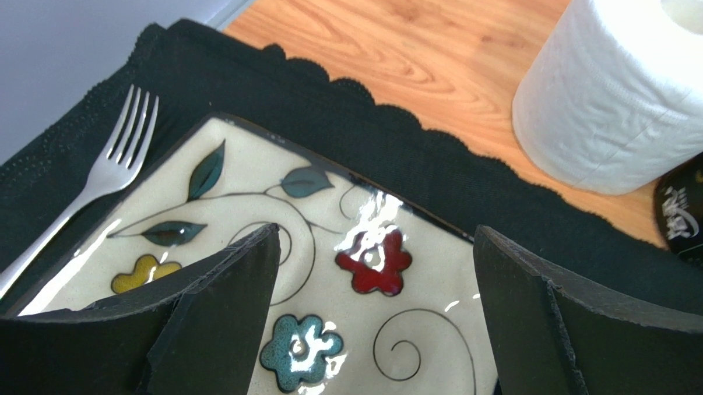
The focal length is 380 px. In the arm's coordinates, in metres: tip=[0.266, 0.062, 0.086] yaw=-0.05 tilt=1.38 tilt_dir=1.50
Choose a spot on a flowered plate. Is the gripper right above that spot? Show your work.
Flowered plate: pixel (376, 330)
Spot straight below the gripper: (366, 276)
Error right in the picture ≈ 0.006 m
Error up in the picture ≈ -0.026 m
Picture right, in the arm's axes = (cos(yaw), sin(yaw)) = (cos(-0.05), sin(-0.05)) = (0.999, -0.050)
Picture up, in the arm's axes = (-sin(yaw), cos(yaw)) = (0.050, 0.999)
Move = error right × picture right + error up × picture up = 0.006 × (0.999, -0.050) + (-0.026) × (0.050, 0.999) = (0.005, -0.026) m
Goal = tip + move = (0.266, 0.062) + (0.005, -0.026) = (0.271, 0.036) m
Length of the move = √(0.005² + (-0.026)²) = 0.026 m
Lined up (within 0.02 m)? 0.026 ≥ 0.02, so no
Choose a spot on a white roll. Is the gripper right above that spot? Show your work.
White roll: pixel (631, 98)
Spot straight below the gripper: (366, 276)
Error right in the picture ≈ 0.123 m
Error up in the picture ≈ 0.072 m
Picture right, in the arm's axes = (cos(yaw), sin(yaw)) = (cos(-0.05), sin(-0.05)) = (0.999, -0.050)
Picture up, in the arm's axes = (-sin(yaw), cos(yaw)) = (0.050, 0.999)
Move = error right × picture right + error up × picture up = 0.123 × (0.999, -0.050) + 0.072 × (0.050, 0.999) = (0.126, 0.066) m
Goal = tip + move = (0.266, 0.062) + (0.126, 0.066) = (0.392, 0.128) m
Length of the move = √(0.126² + 0.066²) = 0.142 m
Lined up (within 0.02 m)? 0.142 ≥ 0.02, so no
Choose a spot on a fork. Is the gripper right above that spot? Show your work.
Fork: pixel (118, 164)
Spot straight below the gripper: (366, 276)
Error right in the picture ≈ -0.149 m
Error up in the picture ≈ 0.065 m
Picture right, in the arm's axes = (cos(yaw), sin(yaw)) = (cos(-0.05), sin(-0.05)) = (0.999, -0.050)
Picture up, in the arm's axes = (-sin(yaw), cos(yaw)) = (0.050, 0.999)
Move = error right × picture right + error up × picture up = -0.149 × (0.999, -0.050) + 0.065 × (0.050, 0.999) = (-0.146, 0.072) m
Goal = tip + move = (0.266, 0.062) + (-0.146, 0.072) = (0.120, 0.134) m
Length of the move = √((-0.146)² + 0.072²) = 0.163 m
Lined up (within 0.02 m)? 0.163 ≥ 0.02, so no
